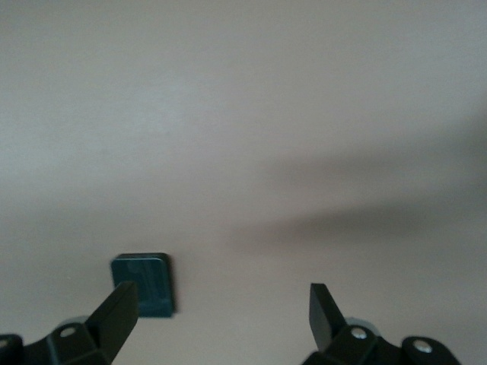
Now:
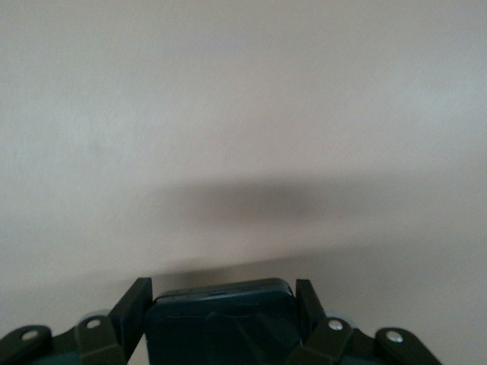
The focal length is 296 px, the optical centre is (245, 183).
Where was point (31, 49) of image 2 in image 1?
[68, 107]
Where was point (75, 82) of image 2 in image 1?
[89, 121]
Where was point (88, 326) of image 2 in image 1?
on the gripper
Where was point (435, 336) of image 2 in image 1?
[313, 250]
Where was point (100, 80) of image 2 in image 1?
[100, 118]
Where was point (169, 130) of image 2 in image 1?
[137, 140]
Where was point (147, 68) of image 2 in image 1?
[121, 108]
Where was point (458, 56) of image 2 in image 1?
[306, 68]
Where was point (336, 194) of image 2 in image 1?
[235, 166]
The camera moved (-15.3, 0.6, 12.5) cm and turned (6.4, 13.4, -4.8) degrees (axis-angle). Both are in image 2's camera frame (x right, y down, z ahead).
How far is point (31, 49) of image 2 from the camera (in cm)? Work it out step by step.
In image 1: (68, 107)
Lens distortion: small
With the camera's turn undone = (68, 107) rotated by (-6.4, -13.4, 4.8) degrees = (-29, 111)
Parallax in y = 111 - 49 = 62 px
Pixels from centre = 111 - 183 = -72 px
Depth = (focal length · move down - pixels from centre · move ahead) / parallax = (296 · 0.6 - (-72) · 12.5) / 62 = (177.6 - (-900)) / 62 = 1077.6 / 62 = 17.4 cm
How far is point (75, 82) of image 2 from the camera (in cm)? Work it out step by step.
In image 1: (89, 121)
Lens distortion: small
With the camera's turn undone = (89, 121) rotated by (-6.4, -13.4, 4.8) degrees = (-3, 130)
Parallax in x = -3 - 75 = -78 px
Pixels from centre = -3 - 245 = -248 px
Depth = (focal length · move right - pixels from centre · move ahead) / parallax = (296 · (-15.3) - (-248) · 12.5) / (-78) = (-4528.8 - (-3100)) / (-78) = -1428.8 / (-78) = 18.3 cm
